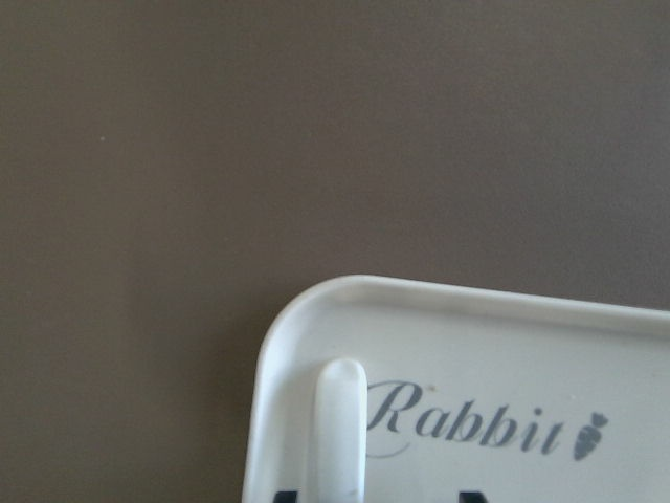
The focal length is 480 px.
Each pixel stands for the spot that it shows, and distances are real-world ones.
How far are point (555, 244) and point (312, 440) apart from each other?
0.351ft

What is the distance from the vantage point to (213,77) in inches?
7.05

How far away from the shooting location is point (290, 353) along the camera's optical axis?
166mm

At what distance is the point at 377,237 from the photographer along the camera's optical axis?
0.566ft

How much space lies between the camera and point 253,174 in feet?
0.581

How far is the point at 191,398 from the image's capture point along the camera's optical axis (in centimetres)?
17.8

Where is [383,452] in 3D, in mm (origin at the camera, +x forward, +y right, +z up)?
(168, 16, -70)

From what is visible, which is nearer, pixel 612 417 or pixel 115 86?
pixel 612 417

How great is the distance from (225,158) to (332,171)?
0.040 meters

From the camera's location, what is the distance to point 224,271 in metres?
0.178

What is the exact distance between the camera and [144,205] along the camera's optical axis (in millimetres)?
181

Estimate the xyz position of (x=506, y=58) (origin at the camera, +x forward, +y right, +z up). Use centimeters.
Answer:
(16.9, 5.9, 6.7)

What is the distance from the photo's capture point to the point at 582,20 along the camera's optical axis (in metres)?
0.166

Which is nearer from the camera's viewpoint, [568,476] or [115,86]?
[568,476]

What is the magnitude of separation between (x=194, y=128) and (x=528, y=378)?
5.83 inches

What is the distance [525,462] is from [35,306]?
0.614ft

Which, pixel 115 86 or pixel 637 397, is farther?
pixel 115 86

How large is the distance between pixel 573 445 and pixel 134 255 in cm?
16.9

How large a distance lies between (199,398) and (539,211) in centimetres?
13.9

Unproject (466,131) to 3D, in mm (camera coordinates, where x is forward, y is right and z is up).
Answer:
(170, 46, 42)

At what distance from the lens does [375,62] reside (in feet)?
0.568
